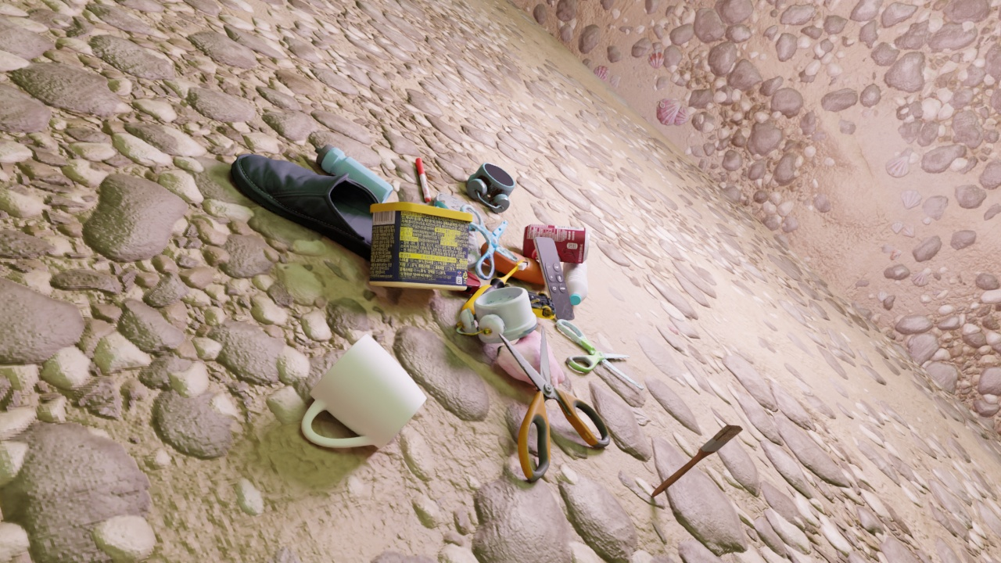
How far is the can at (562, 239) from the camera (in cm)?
126.0
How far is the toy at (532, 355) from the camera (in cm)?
96.3
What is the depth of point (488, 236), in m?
1.091
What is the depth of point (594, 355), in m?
1.117
